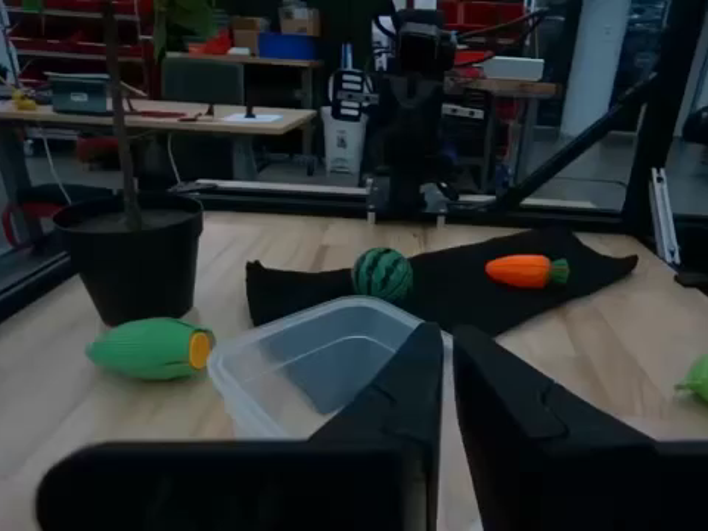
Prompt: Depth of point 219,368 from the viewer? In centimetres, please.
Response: 25.7 cm or so.

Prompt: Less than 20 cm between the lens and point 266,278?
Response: no

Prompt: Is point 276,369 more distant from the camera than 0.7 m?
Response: no

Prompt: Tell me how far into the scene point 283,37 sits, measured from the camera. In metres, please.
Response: The camera is 4.624 m from point 283,37.

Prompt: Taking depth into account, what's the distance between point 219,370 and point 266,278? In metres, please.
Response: About 0.247 m, straight-line.

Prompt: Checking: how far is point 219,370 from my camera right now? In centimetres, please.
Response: Its depth is about 25.6 cm.

